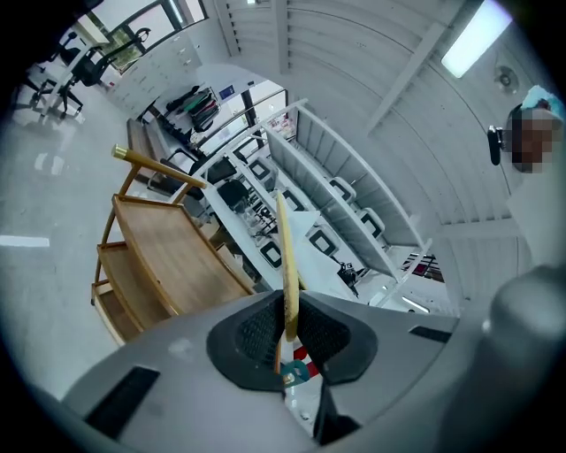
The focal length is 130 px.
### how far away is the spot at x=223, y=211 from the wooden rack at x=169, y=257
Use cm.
about 90.2 centimeters

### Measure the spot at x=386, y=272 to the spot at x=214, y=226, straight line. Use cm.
about 167.8 centimeters

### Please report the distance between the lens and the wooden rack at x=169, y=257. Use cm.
about 28.7 centimeters

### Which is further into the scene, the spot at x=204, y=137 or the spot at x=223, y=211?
the spot at x=204, y=137

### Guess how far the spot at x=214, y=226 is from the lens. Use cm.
about 108.3 centimeters

